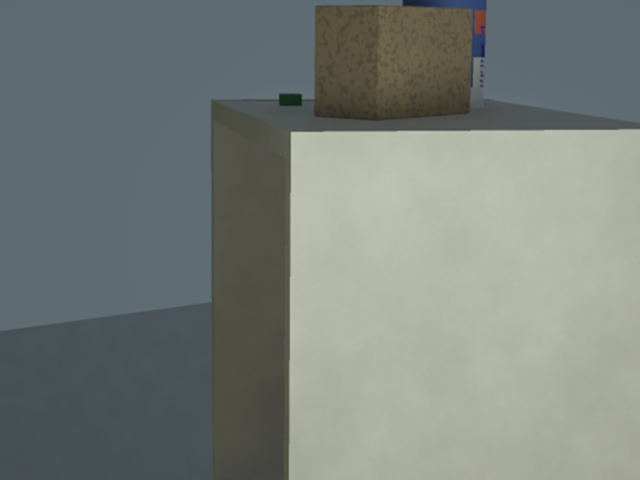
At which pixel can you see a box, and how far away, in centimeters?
[392,61], 79.7 centimeters

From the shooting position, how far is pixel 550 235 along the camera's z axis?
0.731m

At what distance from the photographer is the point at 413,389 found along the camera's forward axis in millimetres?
728

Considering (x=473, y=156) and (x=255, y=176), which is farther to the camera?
(x=255, y=176)

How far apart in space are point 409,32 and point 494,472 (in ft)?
0.907

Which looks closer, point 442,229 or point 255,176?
point 442,229

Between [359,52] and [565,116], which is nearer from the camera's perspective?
[359,52]

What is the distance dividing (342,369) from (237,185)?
0.329m

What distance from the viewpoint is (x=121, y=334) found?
220.02 inches

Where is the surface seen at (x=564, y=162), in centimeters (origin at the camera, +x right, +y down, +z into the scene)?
(13.8, -4.4, 72.6)

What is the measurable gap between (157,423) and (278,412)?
3348 mm

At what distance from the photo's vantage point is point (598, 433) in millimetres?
757

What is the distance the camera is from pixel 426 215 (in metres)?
0.713

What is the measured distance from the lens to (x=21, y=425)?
4290mm

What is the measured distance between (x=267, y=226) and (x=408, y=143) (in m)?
0.336

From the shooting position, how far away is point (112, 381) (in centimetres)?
483.8

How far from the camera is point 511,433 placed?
74.5 centimetres

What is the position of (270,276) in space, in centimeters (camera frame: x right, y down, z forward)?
(-4.0, 2.9, 103.2)
